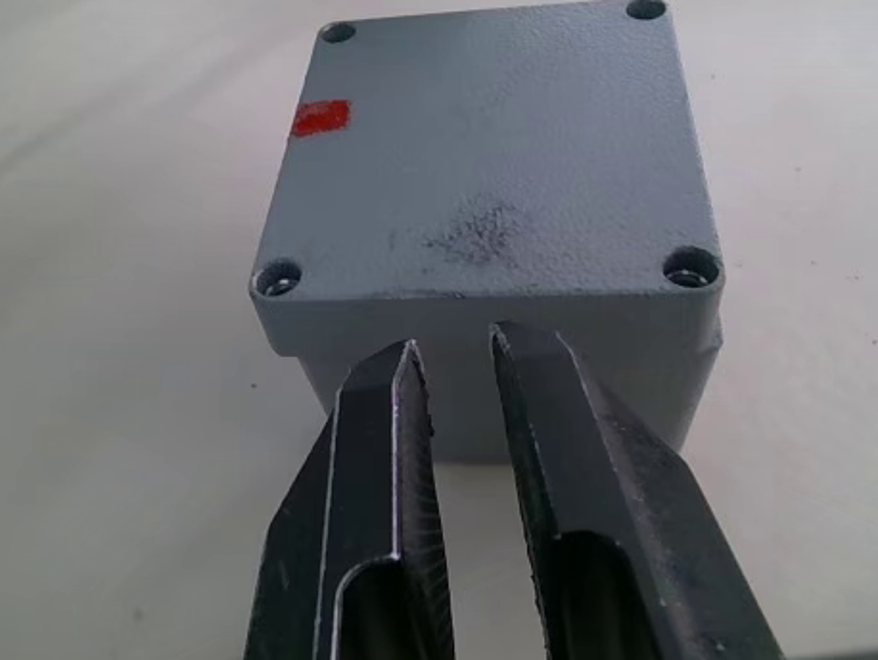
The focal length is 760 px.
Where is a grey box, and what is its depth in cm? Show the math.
Location: (491, 165)
Endpoints: (260, 252), (711, 218)
Apparent span = sqrt((711 - 260)^2 + (252 - 218)^2) = 452 px
Actual span: about 6.5 cm
Depth = focal length * actual span / apparent span = 760 * 6.5 / 452 = 10.9 cm
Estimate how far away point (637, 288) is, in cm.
9.8
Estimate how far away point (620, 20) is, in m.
0.14
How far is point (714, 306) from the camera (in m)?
0.10
